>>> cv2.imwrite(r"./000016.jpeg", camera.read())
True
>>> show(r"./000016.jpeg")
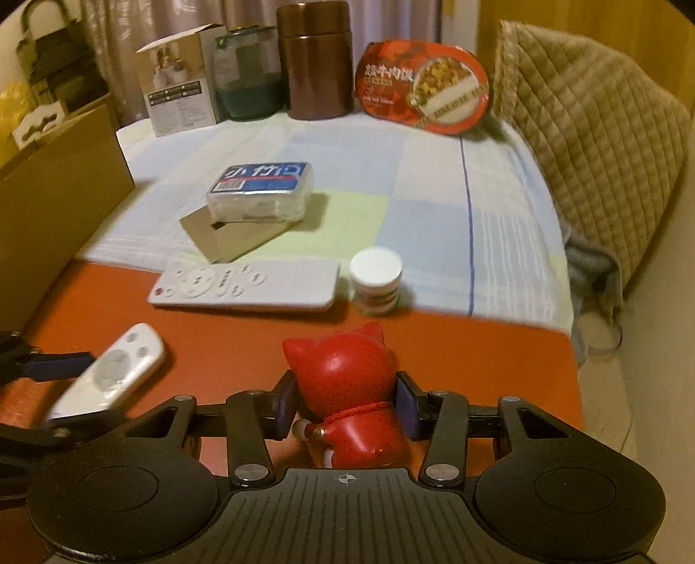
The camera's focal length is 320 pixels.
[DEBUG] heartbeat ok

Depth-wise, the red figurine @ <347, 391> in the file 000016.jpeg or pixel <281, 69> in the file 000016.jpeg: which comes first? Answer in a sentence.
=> Looking at the red figurine @ <347, 391> in the file 000016.jpeg and pixel <281, 69> in the file 000016.jpeg, the camera sits closer to the red figurine @ <347, 391> in the file 000016.jpeg.
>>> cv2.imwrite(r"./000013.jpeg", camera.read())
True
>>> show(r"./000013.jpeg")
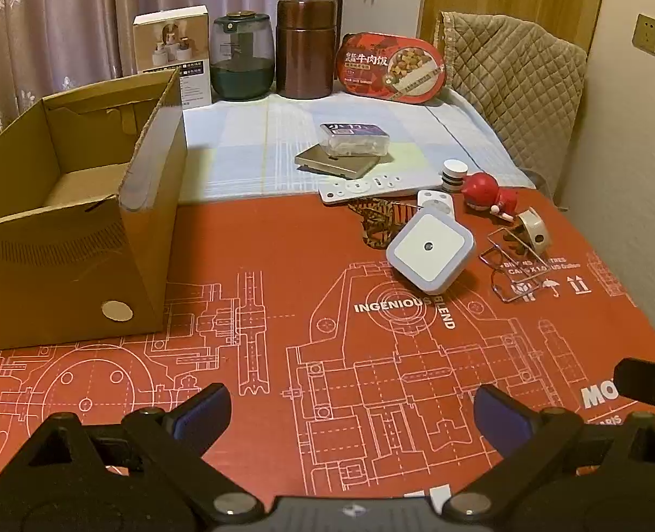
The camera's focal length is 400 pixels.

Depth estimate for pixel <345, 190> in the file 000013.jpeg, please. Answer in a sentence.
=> The camera is separated from pixel <345, 190> in the file 000013.jpeg by 0.455 m.
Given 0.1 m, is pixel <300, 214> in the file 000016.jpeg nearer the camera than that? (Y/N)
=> N
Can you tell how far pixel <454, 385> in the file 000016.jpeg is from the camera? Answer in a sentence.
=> From the lens, pixel <454, 385> in the file 000016.jpeg is about 0.170 m away.
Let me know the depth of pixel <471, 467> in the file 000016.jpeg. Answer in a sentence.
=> The camera is separated from pixel <471, 467> in the file 000016.jpeg by 0.127 m.
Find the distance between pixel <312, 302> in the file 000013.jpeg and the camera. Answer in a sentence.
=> As far as I can tell, pixel <312, 302> in the file 000013.jpeg is 0.337 m from the camera.
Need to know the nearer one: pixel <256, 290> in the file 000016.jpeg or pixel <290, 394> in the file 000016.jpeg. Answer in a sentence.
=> Of pixel <256, 290> in the file 000016.jpeg and pixel <290, 394> in the file 000016.jpeg, the shallower in depth is pixel <290, 394> in the file 000016.jpeg.
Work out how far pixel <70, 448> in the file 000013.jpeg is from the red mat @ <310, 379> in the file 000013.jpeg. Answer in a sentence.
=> The distance separating pixel <70, 448> in the file 000013.jpeg and the red mat @ <310, 379> in the file 000013.jpeg is roughly 0.220 m.
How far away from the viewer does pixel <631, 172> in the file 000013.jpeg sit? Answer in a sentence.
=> Pixel <631, 172> in the file 000013.jpeg is at a depth of 0.753 m.
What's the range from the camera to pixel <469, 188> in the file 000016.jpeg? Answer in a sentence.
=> The photo places pixel <469, 188> in the file 000016.jpeg at a depth of 0.307 m.
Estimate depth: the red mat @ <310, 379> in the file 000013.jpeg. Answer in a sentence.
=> The estimated depth of the red mat @ <310, 379> in the file 000013.jpeg from the camera is 0.280 m.
